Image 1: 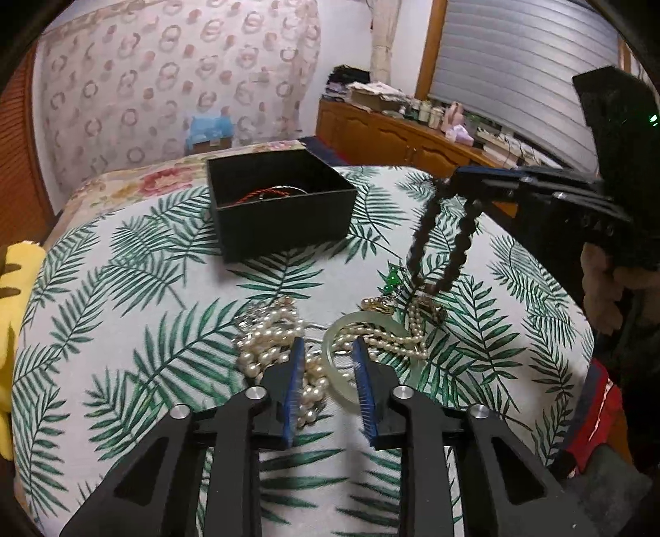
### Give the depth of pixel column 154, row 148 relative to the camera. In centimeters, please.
Maybe 140.4 cm.

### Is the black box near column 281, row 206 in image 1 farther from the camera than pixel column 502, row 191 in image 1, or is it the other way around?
I'd go with the black box near column 281, row 206 in image 1.

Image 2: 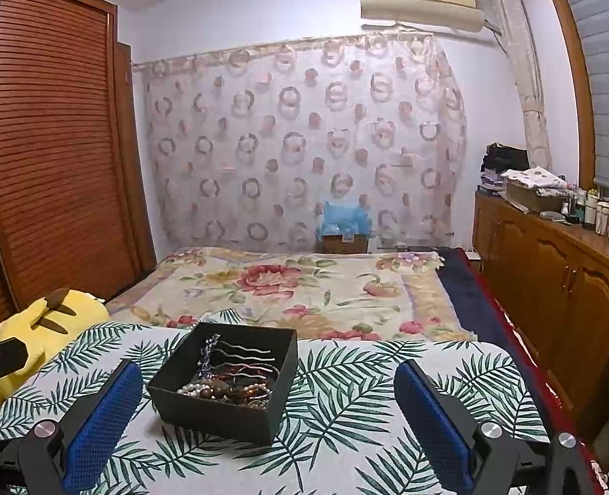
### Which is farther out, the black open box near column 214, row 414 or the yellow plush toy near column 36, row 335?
The yellow plush toy, it's more distant.

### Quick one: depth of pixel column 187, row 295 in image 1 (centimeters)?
Estimated at 18.2 cm.

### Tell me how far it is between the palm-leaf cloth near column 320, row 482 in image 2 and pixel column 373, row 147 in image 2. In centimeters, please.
Approximately 206.8 cm.

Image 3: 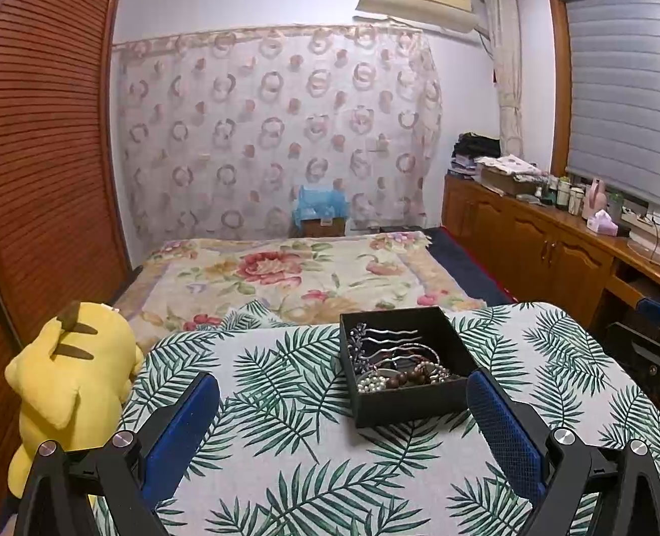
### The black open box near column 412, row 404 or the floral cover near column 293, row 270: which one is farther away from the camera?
It's the floral cover.

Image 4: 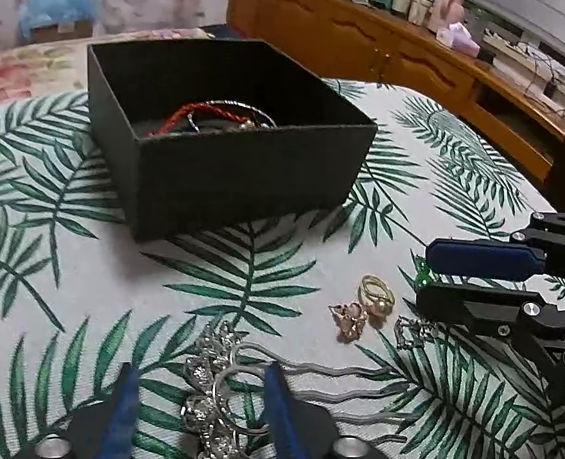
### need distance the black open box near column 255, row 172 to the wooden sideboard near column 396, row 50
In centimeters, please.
Just about 143.3 cm.

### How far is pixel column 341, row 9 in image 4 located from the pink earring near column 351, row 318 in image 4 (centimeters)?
About 166.3 cm, straight-line.

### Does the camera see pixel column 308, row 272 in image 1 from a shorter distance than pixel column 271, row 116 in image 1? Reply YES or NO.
YES

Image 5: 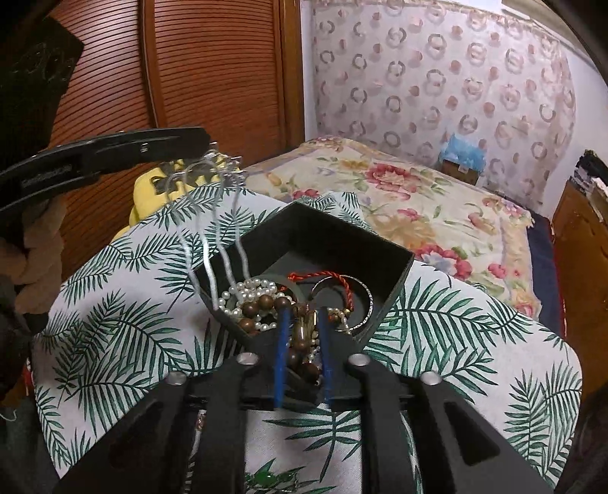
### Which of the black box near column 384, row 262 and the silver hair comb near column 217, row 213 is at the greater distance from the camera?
The silver hair comb is more distant.

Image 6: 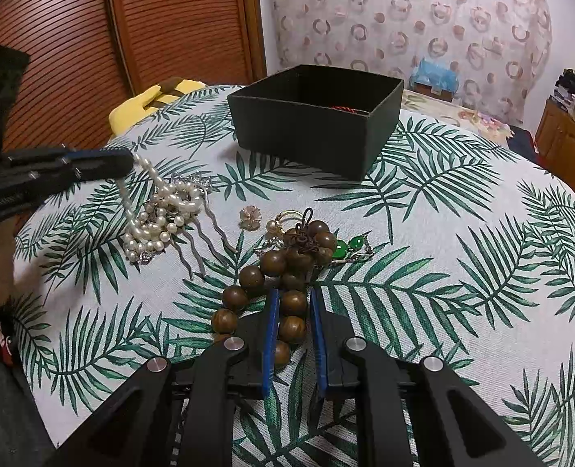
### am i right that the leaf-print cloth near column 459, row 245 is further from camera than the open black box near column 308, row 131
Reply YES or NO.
NO

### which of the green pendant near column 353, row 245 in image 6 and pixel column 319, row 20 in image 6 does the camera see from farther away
Pixel column 319, row 20 in image 6, it's more distant.

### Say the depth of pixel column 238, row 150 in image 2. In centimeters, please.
Looks like 209.7 cm.

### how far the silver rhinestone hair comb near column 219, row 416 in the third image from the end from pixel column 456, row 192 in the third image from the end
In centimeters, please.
Estimated: 26.3 cm.

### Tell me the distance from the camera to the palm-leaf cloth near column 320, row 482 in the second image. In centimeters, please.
Estimated at 21.2 cm.

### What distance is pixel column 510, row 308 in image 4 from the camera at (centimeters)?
It's 13.8 cm away.

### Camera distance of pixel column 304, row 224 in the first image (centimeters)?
Roughly 21.9 cm from the viewpoint.

